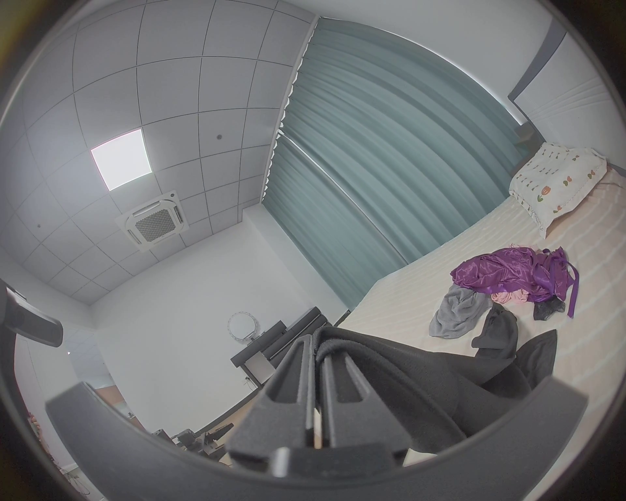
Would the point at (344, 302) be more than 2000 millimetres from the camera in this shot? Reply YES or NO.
YES.
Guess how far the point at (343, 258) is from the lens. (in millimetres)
2519 millimetres.
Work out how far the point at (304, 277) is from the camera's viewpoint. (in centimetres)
307.2 centimetres.
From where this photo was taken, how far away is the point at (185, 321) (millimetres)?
2316 millimetres.
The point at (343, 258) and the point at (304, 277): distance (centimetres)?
91.0 centimetres.
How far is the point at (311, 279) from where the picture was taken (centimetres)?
309.2 centimetres.
